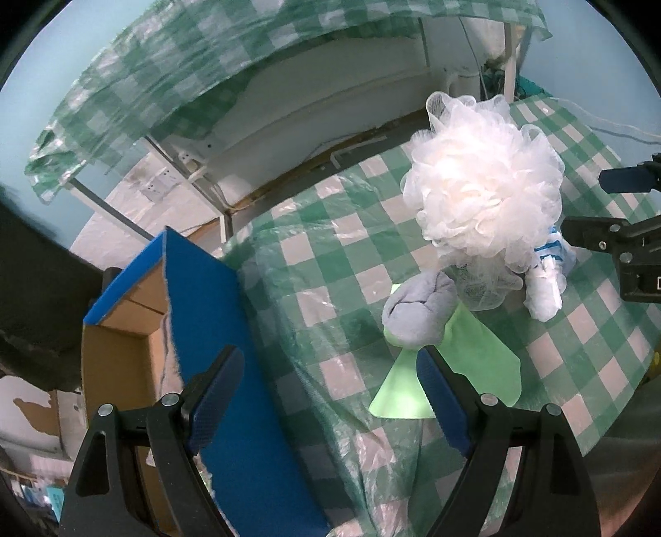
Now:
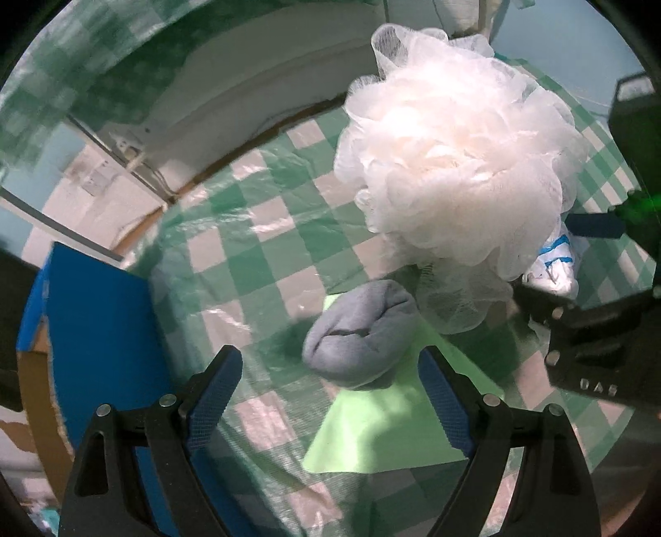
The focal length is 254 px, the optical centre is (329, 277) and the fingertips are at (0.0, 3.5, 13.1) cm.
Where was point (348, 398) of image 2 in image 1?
[407, 358]
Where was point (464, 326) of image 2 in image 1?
[489, 305]
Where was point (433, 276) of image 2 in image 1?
[467, 272]
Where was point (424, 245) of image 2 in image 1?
[460, 247]
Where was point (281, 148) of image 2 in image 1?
[355, 176]
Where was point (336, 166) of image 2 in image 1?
[404, 194]
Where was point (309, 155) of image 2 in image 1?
[377, 183]
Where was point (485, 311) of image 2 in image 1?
[503, 295]
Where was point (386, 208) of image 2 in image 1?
[436, 223]
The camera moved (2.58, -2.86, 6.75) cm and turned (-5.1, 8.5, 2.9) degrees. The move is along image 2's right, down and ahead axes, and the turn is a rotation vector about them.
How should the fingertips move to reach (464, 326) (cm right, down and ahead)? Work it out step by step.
Match in image 1: (489, 305)
Lens distortion: noticeable, but triangulation still works here
With the camera's turn undone = (489, 305) rotated by (5.1, -8.5, -2.9) degrees = (441, 274)
Parallax in y = 274 - 326 = -52 px
Pixels from centre = 274 - 277 = -3 px
Depth = (focal length * move down - pixels from centre * move ahead) / parallax = (254 * (-2.86) - (-3) * 6.75) / (-52) = (-726.44 - (-20.25)) / (-52) = -706.19 / (-52) = 13.6 cm
Right of the camera ~ 8.1 cm
Down from the camera ~ 2.9 cm
From the fingertips = (right, down, depth) - fingertips = (8.1, 2.9, 13.6) - (0.0, 3.5, 13.1) = (8.1, -0.6, 0.5) cm
If I closed now, would that point be between the fingertips? no
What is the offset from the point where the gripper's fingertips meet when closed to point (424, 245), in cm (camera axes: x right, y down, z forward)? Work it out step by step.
Match in image 1: (460, 247)
Lens distortion: too large to triangulate
Estimated depth ~ 12.2 cm
Right of the camera ~ 4.8 cm
Down from the camera ~ -1.6 cm
From the fingertips = (right, down, depth) - fingertips = (4.8, -1.6, 12.2) - (0.0, 3.5, 13.1) = (4.8, -5.1, -0.9) cm
If I closed now, would that point be between the fingertips? no
